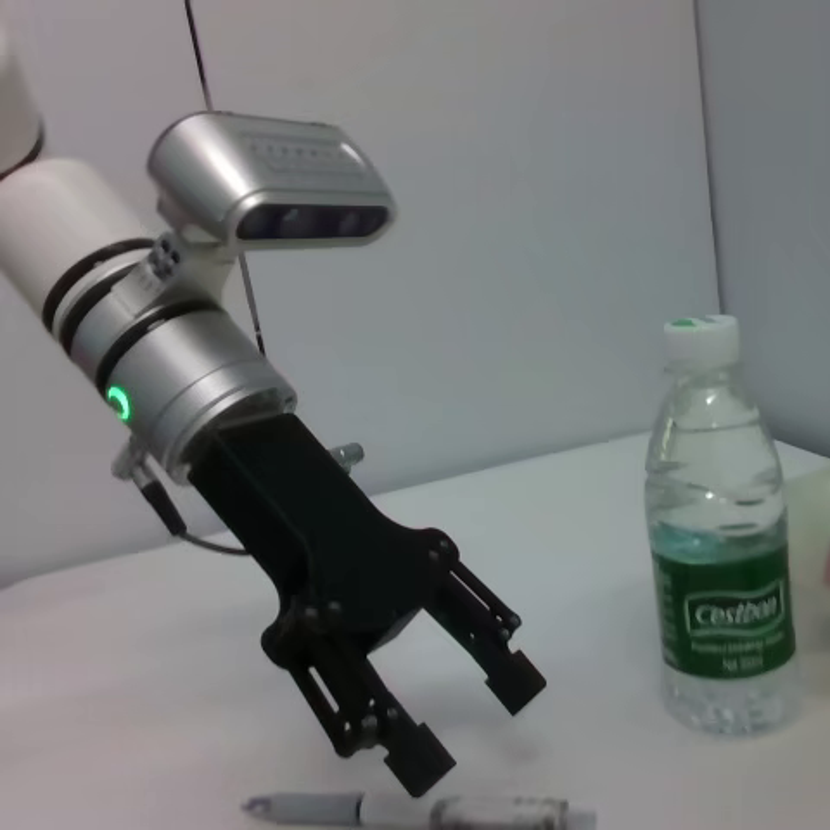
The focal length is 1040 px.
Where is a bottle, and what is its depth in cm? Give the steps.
Pixel: (716, 517)
Endpoints: (697, 319), (737, 733)
Size in pixels = √((737 − 697)² + (733 − 319)²) = 416 px
True size ≈ 17.8 cm
Depth = focal length × true size ÷ size in pixels = 1040 × 17.8 ÷ 416 = 44.5 cm
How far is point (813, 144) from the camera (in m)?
0.770
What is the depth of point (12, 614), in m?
0.703
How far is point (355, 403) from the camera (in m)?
0.855
